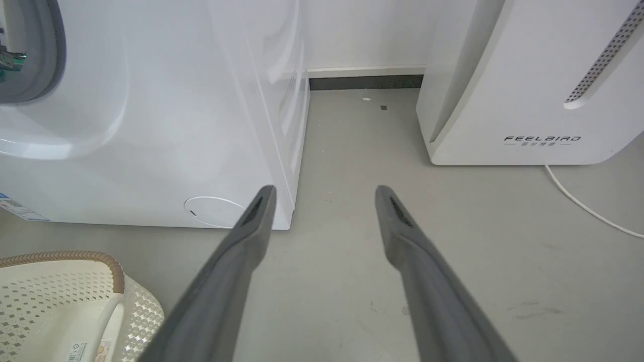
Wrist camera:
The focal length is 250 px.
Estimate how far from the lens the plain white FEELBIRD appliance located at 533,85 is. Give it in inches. Roughly 14.8 inches from the viewpoint.
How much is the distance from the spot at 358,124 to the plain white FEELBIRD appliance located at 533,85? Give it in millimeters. Somewhere around 396 millimeters.
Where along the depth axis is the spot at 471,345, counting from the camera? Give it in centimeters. 5.4 centimeters.
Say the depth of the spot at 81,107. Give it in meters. Depth: 0.284 meters.
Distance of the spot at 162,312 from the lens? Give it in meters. Its depth is about 0.381 meters.
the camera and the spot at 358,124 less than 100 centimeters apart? Yep
